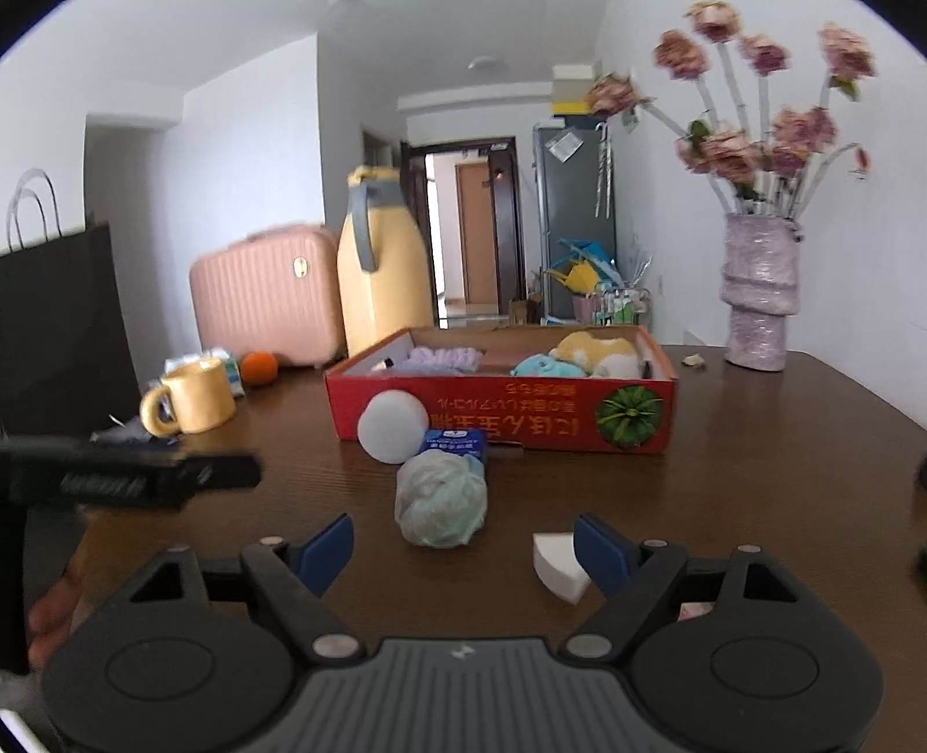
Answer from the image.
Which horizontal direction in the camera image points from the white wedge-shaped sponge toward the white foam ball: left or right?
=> left
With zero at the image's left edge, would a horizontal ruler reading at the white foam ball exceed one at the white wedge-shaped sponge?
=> no
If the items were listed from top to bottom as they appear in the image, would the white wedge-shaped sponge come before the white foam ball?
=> no
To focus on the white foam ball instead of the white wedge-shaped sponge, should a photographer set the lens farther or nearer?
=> farther
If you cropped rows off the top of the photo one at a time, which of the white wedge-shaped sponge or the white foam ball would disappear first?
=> the white foam ball
